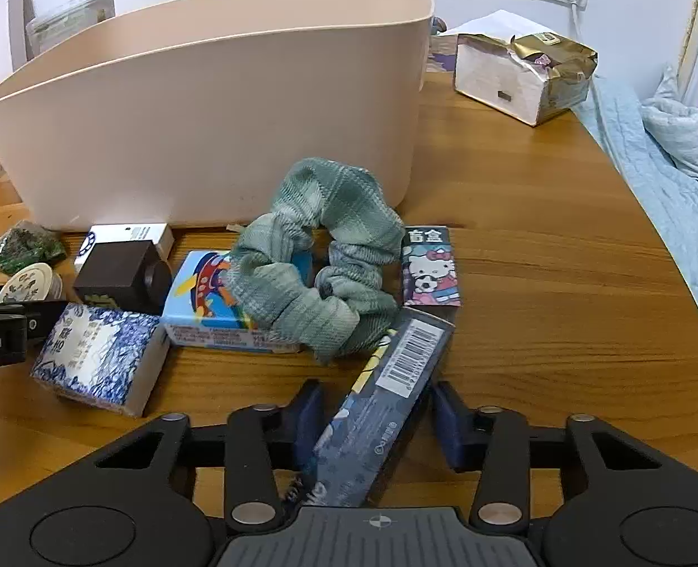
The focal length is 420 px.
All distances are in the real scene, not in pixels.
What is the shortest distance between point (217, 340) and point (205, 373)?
0.016 metres

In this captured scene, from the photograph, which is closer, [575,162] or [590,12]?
[575,162]

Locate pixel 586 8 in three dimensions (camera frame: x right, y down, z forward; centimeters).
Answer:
(36.3, -44.2, 47.3)

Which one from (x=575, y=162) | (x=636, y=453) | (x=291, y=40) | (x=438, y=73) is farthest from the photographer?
(x=438, y=73)

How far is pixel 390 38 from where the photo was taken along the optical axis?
149 millimetres

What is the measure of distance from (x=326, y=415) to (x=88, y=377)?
106 mm

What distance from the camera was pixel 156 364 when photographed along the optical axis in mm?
174

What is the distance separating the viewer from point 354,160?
196mm

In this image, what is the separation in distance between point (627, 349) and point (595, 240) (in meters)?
0.084

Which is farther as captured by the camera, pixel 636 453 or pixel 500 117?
pixel 500 117

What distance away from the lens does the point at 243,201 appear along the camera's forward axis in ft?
0.705

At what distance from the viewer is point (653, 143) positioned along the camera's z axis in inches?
17.20

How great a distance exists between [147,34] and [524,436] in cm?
41.4

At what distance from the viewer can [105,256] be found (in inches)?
7.44

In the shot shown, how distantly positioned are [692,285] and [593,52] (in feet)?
0.880

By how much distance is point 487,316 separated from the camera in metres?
0.194

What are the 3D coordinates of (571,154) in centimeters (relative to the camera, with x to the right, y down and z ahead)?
(18.4, -11.0, 30.1)

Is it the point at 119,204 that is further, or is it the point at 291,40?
the point at 119,204

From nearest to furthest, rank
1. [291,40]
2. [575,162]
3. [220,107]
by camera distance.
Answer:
[291,40], [220,107], [575,162]

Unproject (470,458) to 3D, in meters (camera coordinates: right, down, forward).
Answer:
(0.028, 0.041, 0.089)

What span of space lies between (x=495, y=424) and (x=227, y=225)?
0.188 meters

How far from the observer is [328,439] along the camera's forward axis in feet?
0.383

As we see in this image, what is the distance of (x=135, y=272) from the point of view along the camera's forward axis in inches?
7.09
